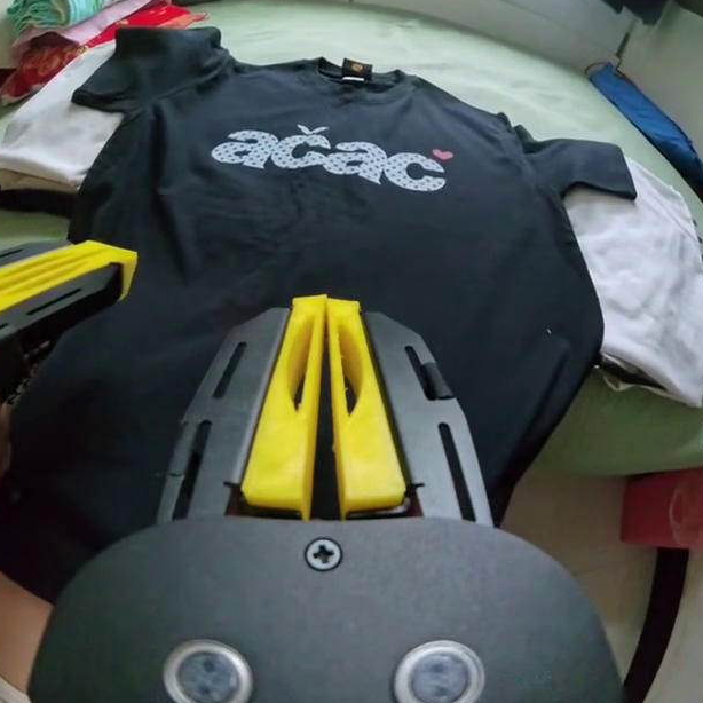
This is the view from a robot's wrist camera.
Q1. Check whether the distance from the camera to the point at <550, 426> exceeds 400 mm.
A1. No.

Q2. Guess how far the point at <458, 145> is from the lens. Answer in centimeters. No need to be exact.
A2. I'd estimate 38 cm.

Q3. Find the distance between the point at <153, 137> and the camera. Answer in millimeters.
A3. Around 289 mm.

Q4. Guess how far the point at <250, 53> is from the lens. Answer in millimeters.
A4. 492 mm, roughly.

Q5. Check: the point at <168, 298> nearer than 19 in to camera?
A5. Yes.

